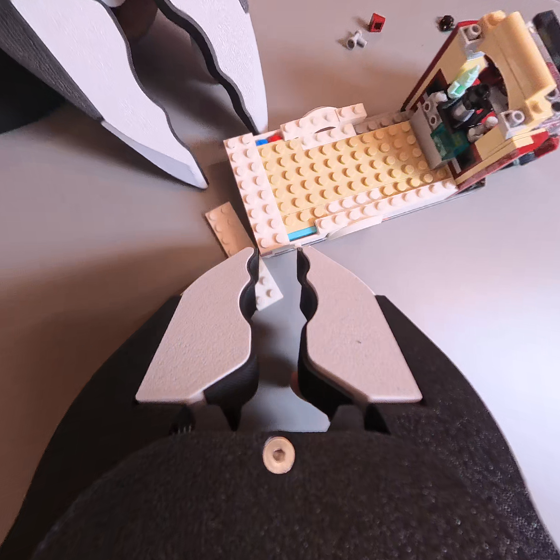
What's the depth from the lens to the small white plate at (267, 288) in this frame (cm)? Roughly 15.4 centimetres
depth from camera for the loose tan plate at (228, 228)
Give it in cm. Roughly 15.6 centimetres
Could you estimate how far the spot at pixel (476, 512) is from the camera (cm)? Roughly 4.5 centimetres
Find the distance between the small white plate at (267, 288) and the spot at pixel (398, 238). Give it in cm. Roughly 8.5 centimetres
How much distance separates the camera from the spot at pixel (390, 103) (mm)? Roughly 170 millimetres
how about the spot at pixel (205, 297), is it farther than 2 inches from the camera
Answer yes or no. Yes
